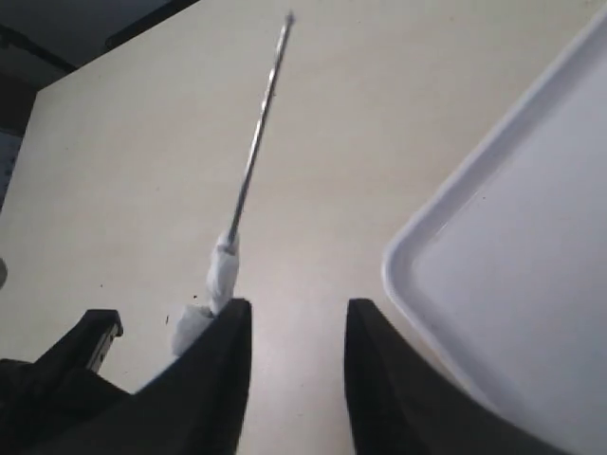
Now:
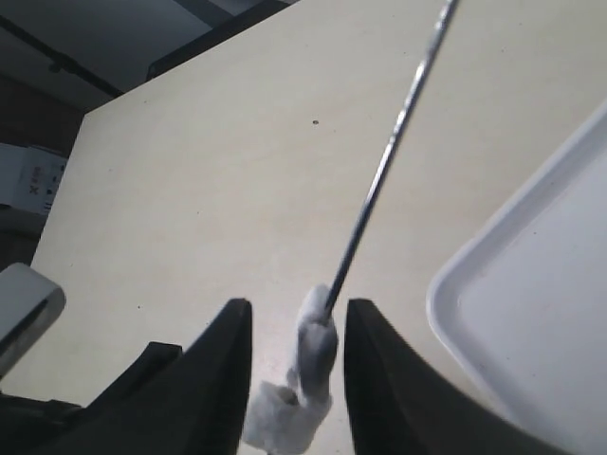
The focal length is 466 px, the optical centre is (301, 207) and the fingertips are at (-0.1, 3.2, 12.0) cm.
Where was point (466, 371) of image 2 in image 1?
[420, 332]
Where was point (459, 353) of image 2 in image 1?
[413, 315]
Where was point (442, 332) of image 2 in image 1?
[397, 295]
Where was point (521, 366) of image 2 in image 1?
[470, 325]
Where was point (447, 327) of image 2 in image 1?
[401, 291]
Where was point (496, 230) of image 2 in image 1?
[447, 196]
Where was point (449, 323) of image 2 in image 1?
[403, 287]
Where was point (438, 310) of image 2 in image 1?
[393, 274]
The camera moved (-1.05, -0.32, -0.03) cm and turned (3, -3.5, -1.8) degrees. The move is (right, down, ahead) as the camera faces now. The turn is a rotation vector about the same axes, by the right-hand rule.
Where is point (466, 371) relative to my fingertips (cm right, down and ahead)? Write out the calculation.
In image 1: (420, 332)
Lens distortion: small
With the camera's turn undone = (420, 332) rotated by (-3, 3.5, 1.8) degrees = (448, 365)
Shift in x = 448 − 466 = -18 px
Pixels from centre = 448 − 301 = 147 px
Depth = (focal length × move right − pixels from centre × move ahead) / shift = (466 × (-1.05) − 147 × (-0.03)) / (-18) = (-489.3 − (-4.41)) / (-18) = -484.89 / (-18) = 26.9 cm
Right of the camera = (x − centre x) × depth / focal length = (466 − 301) × 26.9 / 466 = 9.5 cm
Down from the camera = (y − centre y) × depth / focal length = (371 − 207) × 26.9 / 466 = 9.5 cm
Offset = (right, down, depth) − fingertips = (9.5, 9.5, 26.9) − (-0.1, 3.2, 12.0) = (9.6, 6.3, 14.9) cm
Would the fingertips close on that exact spot? no
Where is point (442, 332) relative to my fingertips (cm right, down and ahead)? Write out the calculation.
In image 1: (397, 295)
Lens distortion: small
With the camera's turn undone = (397, 295) rotated by (-3, 3.5, 1.8) degrees = (425, 326)
Shift in x = 425 − 442 = -17 px
Pixels from centre = 425 − 301 = 124 px
Depth = (focal length × move right − pixels from centre × move ahead) / shift = (466 × (-1.05) − 124 × (-0.03)) / (-17) = (-489.3 − (-3.72)) / (-17) = -485.58 / (-17) = 28.6 cm
Right of the camera = (x − centre x) × depth / focal length = (442 − 301) × 28.6 / 466 = 8.7 cm
Down from the camera = (y − centre y) × depth / focal length = (332 − 207) × 28.6 / 466 = 7.7 cm
Offset = (right, down, depth) − fingertips = (8.7, 7.7, 28.6) − (-0.1, 3.2, 12.0) = (8.8, 4.5, 16.6) cm
Would the fingertips close on that exact spot? no
